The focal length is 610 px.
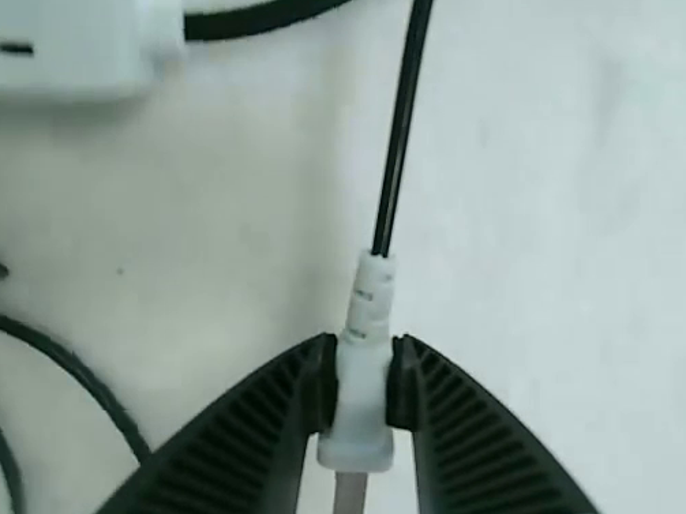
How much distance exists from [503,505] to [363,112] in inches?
3.44

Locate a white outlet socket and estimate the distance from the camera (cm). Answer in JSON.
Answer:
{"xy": [37, 27], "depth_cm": 12.2}

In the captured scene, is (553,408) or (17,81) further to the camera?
(553,408)

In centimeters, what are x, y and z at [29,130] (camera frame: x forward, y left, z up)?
(14.1, 6.8, 2.7)

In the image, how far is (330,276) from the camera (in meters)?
0.147

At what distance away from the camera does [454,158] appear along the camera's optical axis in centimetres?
14.4

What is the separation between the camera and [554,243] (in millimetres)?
149

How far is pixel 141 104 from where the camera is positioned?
13.8 cm

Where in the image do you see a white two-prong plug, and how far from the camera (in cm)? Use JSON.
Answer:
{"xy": [358, 417], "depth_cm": 12.8}

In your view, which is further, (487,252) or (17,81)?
(487,252)

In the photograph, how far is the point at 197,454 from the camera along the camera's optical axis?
0.095m

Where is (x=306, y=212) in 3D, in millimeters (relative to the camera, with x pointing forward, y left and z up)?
(143, 8, 10)

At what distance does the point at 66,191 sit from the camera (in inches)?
5.69

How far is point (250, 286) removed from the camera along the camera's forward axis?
0.148 metres

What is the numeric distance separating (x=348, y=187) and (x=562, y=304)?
2.45 inches

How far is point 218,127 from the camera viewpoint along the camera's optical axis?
13.9 centimetres

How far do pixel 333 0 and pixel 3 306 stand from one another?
0.337 feet

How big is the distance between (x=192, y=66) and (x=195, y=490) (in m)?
0.088
